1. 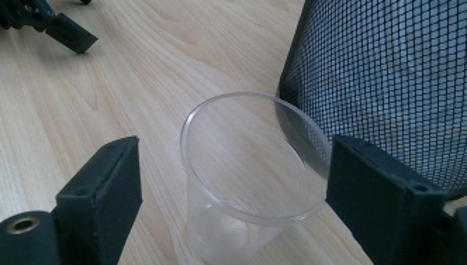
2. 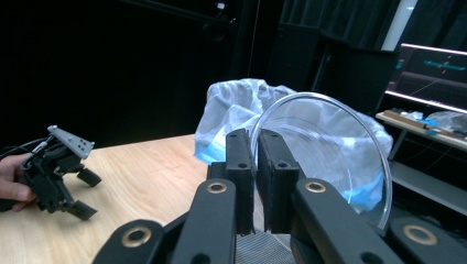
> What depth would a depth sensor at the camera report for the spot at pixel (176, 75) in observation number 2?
Looks like 1484 millimeters.
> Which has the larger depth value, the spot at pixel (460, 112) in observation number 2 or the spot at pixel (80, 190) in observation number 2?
The spot at pixel (460, 112) in observation number 2, by depth.
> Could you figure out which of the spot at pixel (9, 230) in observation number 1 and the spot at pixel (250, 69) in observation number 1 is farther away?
The spot at pixel (250, 69) in observation number 1 is further away.
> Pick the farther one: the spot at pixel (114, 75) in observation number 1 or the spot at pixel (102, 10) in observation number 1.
The spot at pixel (102, 10) in observation number 1 is the farther one.
